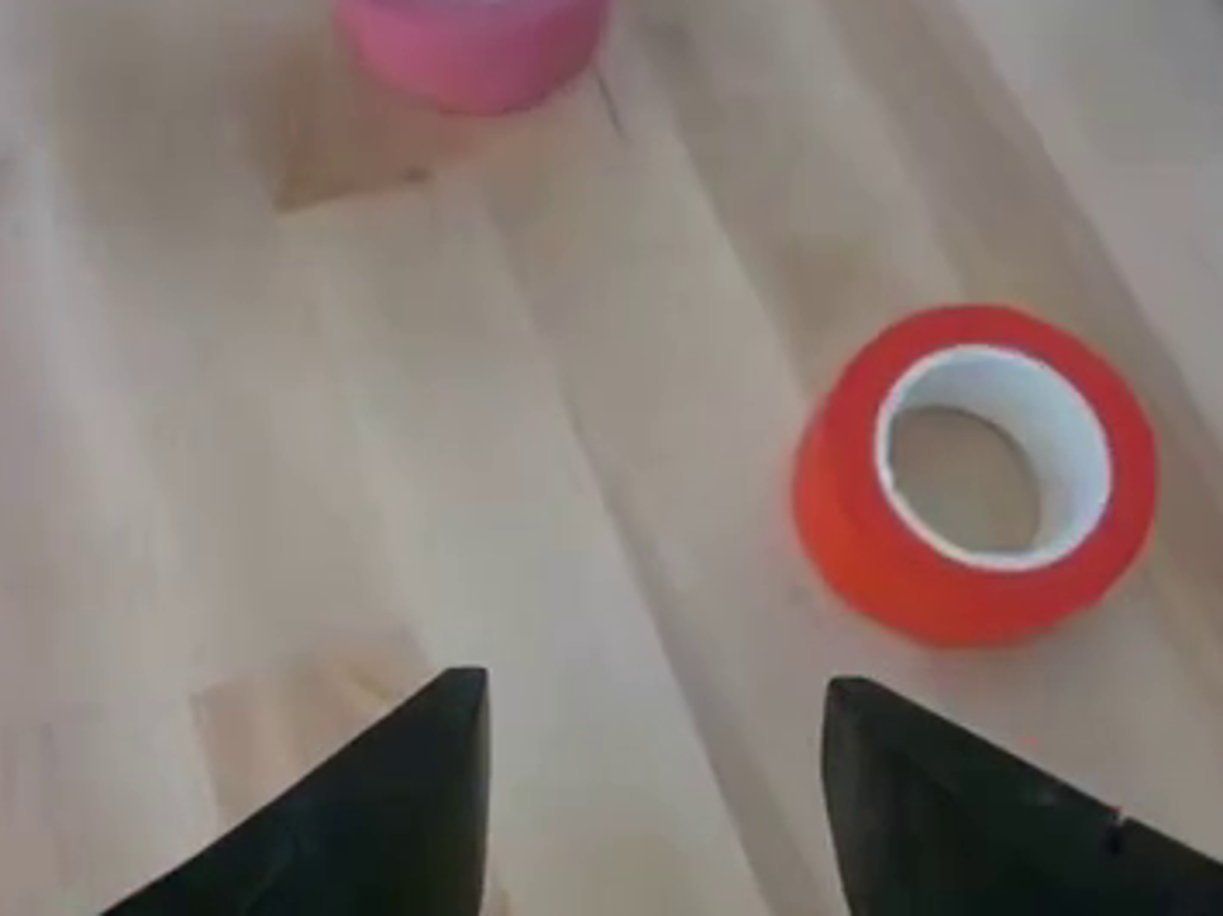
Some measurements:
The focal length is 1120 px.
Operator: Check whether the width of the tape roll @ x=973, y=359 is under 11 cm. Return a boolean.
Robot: True
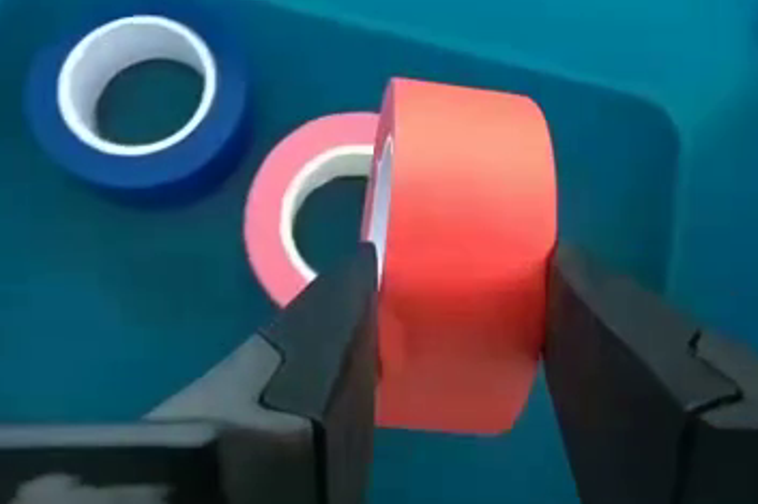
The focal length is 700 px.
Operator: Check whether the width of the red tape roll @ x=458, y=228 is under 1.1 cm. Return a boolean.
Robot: False
